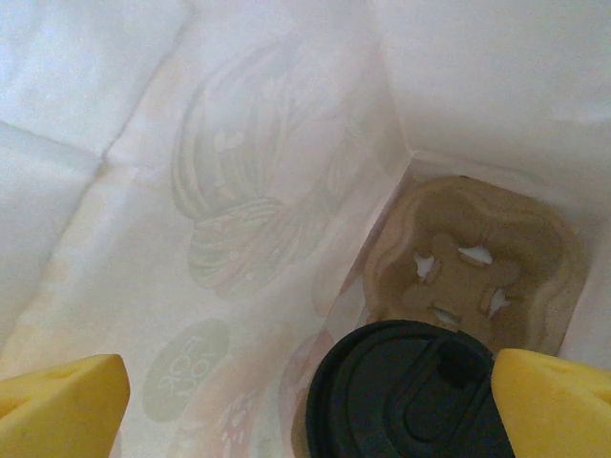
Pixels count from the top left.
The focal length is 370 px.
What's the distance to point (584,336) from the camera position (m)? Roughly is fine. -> 0.23 metres
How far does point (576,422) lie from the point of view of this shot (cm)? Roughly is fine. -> 7 centimetres
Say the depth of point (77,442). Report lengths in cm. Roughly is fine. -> 8 centimetres
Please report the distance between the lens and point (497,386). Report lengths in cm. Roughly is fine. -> 9 centimetres
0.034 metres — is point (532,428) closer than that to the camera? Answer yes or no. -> no
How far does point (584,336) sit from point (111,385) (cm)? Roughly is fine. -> 26 centimetres
